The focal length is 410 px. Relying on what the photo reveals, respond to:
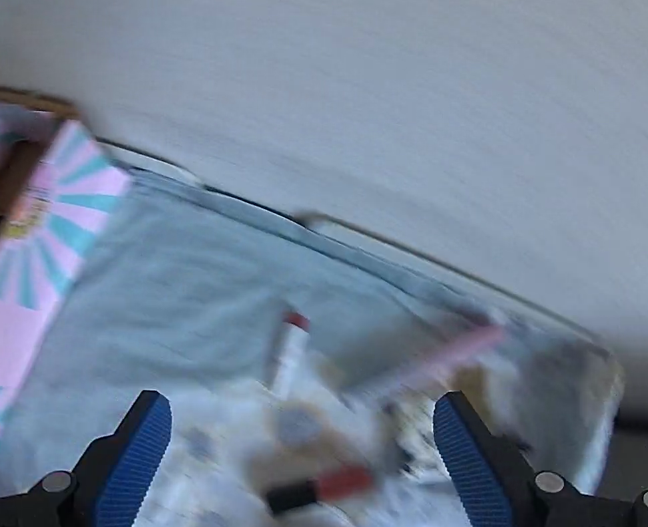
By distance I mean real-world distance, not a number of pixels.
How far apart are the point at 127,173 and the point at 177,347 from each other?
0.516 ft

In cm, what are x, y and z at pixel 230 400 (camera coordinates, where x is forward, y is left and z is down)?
(27.7, 6.6, 9.8)

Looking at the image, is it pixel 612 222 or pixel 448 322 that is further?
pixel 448 322

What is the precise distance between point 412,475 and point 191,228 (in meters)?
0.247

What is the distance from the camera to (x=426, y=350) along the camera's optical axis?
0.286 meters

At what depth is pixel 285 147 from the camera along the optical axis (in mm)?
231

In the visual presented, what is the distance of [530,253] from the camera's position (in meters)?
0.218

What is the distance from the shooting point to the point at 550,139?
0.462 ft

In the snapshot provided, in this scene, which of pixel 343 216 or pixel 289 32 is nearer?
pixel 289 32

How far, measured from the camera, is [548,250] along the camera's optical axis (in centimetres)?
20.6

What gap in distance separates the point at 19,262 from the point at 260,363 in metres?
0.196

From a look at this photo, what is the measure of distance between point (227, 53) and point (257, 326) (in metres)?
0.189

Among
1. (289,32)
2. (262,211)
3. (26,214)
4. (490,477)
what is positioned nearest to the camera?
(490,477)

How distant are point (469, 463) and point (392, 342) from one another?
0.208 meters

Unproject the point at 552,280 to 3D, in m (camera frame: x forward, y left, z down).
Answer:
(0.232, -0.146, 0.009)

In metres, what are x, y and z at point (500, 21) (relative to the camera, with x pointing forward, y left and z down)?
(0.105, -0.057, -0.077)

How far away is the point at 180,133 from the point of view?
0.843ft

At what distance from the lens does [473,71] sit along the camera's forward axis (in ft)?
0.427

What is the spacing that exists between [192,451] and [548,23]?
31.6 centimetres

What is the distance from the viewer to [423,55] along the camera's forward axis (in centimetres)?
13.4

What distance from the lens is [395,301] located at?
0.976 ft

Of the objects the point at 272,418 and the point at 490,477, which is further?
the point at 272,418

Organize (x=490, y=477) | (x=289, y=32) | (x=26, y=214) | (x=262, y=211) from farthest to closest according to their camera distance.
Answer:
(x=262, y=211) → (x=26, y=214) → (x=289, y=32) → (x=490, y=477)
